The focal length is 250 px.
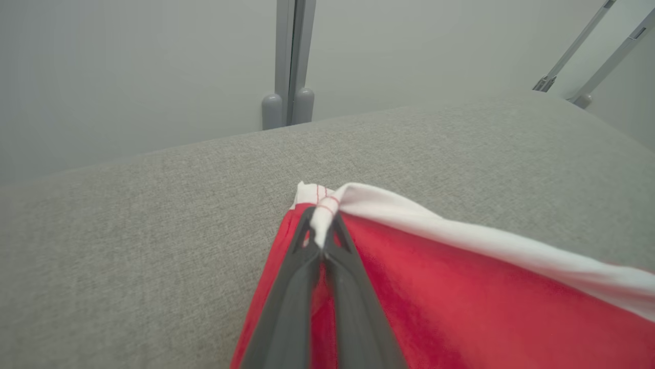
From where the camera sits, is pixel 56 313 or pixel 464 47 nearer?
pixel 56 313

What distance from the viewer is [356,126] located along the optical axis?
0.781ft

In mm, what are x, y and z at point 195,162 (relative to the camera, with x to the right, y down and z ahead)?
(-89, -23, 167)

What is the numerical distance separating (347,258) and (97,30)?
1.344ft

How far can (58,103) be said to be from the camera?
30.8 cm

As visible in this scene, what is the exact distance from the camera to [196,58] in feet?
1.178

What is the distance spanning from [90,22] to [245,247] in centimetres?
35.9

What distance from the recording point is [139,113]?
37.3 cm

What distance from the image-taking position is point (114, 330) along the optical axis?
9.5 centimetres

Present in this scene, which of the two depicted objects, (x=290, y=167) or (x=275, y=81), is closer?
(x=290, y=167)

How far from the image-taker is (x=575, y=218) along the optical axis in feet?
0.670

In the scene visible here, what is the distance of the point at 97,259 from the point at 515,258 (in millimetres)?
210

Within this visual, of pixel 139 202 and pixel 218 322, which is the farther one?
pixel 139 202

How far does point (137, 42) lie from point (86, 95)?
102 millimetres

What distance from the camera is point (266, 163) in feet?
0.575

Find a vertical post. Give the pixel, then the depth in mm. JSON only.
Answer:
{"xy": [288, 61], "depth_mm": 448}

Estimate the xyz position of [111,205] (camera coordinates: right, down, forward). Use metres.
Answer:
(-0.119, 0.005, 0.133)

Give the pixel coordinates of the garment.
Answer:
(460, 308)

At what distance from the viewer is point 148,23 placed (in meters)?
0.301
